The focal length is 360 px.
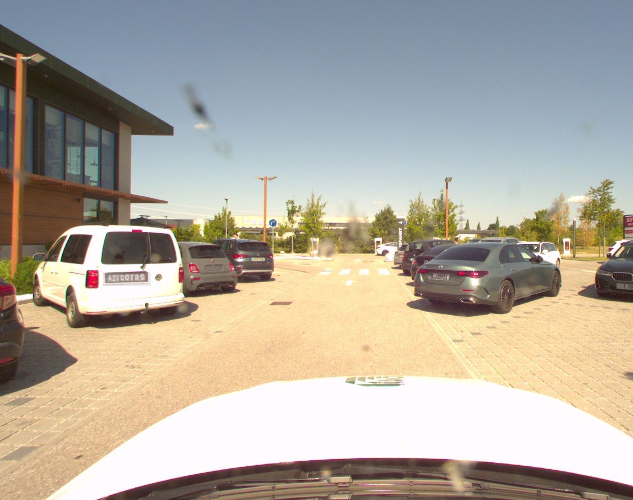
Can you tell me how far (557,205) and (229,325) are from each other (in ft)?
206

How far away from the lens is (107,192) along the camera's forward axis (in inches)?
849

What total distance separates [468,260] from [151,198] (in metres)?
22.7

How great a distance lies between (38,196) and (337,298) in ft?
55.6

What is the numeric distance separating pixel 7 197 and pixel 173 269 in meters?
14.8

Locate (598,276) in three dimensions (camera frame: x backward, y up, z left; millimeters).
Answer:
(-8194, -669, -7232)

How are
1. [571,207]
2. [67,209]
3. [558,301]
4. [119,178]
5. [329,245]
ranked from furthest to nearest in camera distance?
[571,207]
[329,245]
[119,178]
[67,209]
[558,301]

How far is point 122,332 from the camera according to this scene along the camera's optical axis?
21.7 feet

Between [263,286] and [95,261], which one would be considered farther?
[263,286]

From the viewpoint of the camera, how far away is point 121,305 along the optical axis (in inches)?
267

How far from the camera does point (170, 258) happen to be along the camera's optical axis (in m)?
7.41

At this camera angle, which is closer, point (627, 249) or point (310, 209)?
point (627, 249)

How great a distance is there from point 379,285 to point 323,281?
2.53 m

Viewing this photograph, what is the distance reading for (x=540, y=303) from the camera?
25.6 ft

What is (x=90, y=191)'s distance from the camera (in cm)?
2126

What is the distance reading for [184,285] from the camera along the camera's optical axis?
25.4ft

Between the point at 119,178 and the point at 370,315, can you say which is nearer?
the point at 370,315

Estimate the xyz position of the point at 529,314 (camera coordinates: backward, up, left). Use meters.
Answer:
(-6.75, -1.30, -4.35)

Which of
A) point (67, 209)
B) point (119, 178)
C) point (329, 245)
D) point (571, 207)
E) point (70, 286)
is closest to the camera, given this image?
point (70, 286)

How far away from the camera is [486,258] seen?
7050mm

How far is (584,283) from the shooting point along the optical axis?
10.9m

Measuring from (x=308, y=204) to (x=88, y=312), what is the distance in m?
22.2

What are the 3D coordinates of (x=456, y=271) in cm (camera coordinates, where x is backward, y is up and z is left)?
(-685, -43, -284)
